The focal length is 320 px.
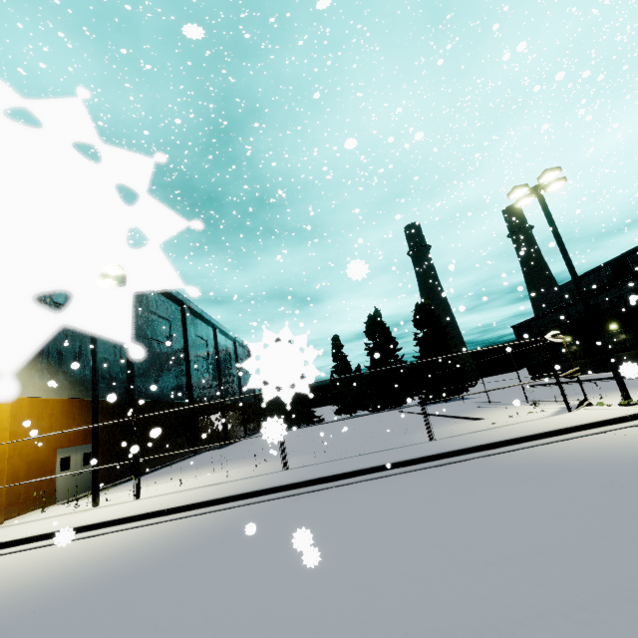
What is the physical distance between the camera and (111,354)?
21.5m

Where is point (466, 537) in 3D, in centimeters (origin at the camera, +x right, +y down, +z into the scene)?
(219, 326, 475)

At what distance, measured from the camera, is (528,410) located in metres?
15.0

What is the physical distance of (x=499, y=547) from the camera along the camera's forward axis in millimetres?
4316

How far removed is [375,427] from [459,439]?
12.3m

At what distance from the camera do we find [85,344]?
63.3 feet

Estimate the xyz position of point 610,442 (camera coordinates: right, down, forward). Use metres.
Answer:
(7.53, 3.18, 8.23)

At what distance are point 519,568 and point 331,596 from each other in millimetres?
2290

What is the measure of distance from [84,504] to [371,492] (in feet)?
41.0

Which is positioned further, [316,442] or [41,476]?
[316,442]

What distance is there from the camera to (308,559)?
2.28 meters

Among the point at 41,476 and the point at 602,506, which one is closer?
the point at 602,506

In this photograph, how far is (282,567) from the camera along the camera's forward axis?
4.97m

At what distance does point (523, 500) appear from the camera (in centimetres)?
568

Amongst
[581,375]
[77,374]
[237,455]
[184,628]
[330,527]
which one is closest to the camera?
[184,628]

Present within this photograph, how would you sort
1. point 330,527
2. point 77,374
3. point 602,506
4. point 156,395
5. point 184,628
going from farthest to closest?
point 156,395
point 77,374
point 330,527
point 602,506
point 184,628

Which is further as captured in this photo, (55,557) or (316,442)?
(316,442)

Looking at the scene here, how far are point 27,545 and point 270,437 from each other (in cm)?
1228

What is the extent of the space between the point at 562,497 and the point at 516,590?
2.94 meters

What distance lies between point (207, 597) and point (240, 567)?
0.79 metres

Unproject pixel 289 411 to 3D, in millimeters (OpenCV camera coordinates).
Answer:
(-4431, 13893, 48062)

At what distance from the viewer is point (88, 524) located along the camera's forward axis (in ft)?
30.8

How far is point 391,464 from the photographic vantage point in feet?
31.4
